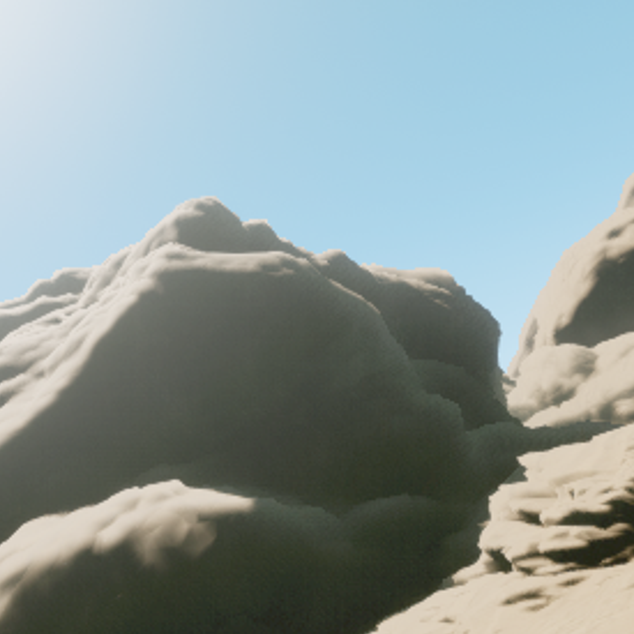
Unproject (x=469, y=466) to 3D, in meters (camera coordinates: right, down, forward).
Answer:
(7.65, 7.57, 35.45)

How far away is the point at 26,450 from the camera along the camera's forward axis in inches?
1283

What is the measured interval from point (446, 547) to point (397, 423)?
889 cm

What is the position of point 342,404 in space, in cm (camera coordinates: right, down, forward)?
(148, 483, 3899)

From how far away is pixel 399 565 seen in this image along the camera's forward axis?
2658 cm

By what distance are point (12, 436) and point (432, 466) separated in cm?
1805

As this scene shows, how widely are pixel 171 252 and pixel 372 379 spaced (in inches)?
525

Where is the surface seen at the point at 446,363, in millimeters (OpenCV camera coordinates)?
(10323, 3866, 57327)

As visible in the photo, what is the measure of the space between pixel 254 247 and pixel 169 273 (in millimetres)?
19396

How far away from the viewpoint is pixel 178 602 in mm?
20277

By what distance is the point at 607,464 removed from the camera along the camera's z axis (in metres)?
19.1

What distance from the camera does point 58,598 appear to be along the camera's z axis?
2128cm

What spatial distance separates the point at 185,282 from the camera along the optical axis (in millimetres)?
41052

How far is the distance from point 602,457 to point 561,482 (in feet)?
4.93

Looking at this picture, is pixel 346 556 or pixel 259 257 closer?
pixel 346 556

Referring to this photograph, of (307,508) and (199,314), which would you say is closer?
(307,508)

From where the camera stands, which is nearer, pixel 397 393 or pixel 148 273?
pixel 397 393

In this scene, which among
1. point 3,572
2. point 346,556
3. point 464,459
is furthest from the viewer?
point 464,459

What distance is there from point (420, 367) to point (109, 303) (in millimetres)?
21727

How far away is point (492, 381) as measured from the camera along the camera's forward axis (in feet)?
208

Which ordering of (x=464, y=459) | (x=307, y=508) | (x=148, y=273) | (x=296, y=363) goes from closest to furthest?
1. (x=307, y=508)
2. (x=464, y=459)
3. (x=296, y=363)
4. (x=148, y=273)

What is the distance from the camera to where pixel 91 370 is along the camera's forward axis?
119 feet

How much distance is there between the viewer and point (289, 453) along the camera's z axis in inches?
1358
